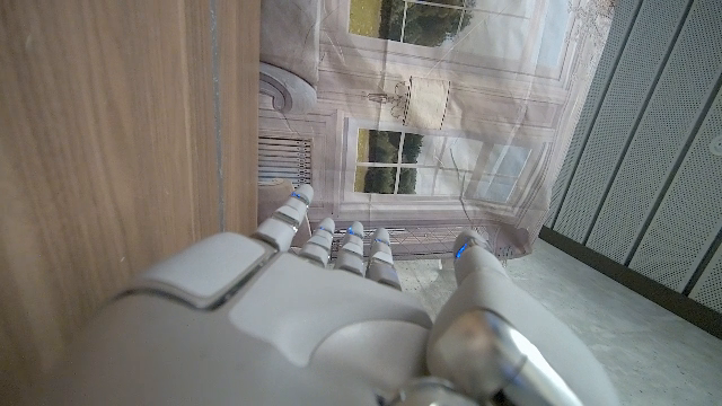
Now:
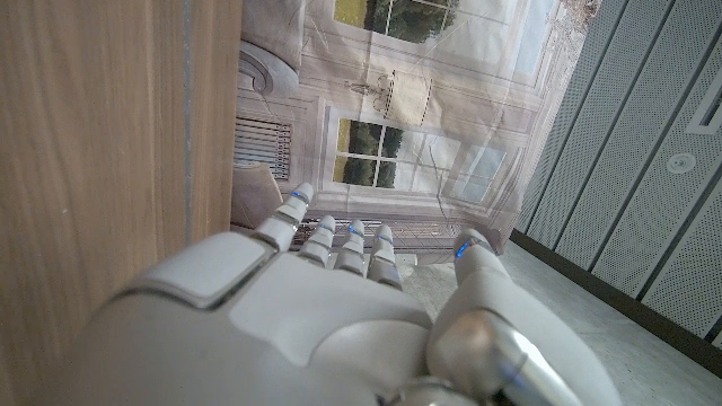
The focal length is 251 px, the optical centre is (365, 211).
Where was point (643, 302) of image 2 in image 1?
[691, 297]
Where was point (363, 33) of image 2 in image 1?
[378, 42]
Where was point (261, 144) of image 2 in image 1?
[283, 161]
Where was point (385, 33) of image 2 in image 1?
[400, 40]
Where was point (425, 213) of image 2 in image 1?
[449, 217]
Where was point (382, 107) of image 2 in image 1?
[401, 114]
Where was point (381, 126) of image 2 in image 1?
[400, 133]
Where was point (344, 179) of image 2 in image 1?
[365, 189]
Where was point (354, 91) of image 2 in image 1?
[372, 101]
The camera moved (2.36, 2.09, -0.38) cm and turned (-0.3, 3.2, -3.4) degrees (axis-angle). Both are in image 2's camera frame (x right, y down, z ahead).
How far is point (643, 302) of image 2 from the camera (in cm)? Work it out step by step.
Same point in image 1: (691, 297)
Lens distortion: small
With the camera's turn undone = (691, 297) rotated by (0.3, -3.2, 3.4) degrees = (650, 307)
Shift in x = 650 − 643 = 7 px, too small to triangulate
Depth ≈ 103.4 cm
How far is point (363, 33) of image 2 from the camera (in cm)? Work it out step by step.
Same point in image 1: (378, 42)
Lens distortion: small, but non-square pixels can throw off triangulation
Depth ≈ 58.5 cm
